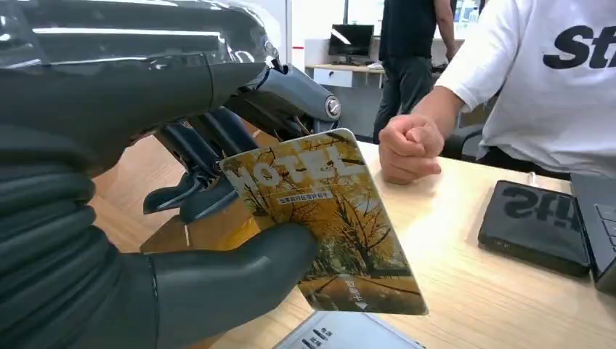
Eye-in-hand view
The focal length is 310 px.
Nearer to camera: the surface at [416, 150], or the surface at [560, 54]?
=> Looks like the surface at [416, 150].
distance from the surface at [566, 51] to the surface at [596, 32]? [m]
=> About 0.038 meters apart.
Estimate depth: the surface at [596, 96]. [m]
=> Close to 0.488 meters.
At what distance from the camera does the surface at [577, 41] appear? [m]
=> Estimated at 0.475 meters.
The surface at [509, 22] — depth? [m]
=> The surface at [509, 22] sits about 0.509 meters away.
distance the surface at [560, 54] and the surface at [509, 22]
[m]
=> That's roughly 0.094 meters.
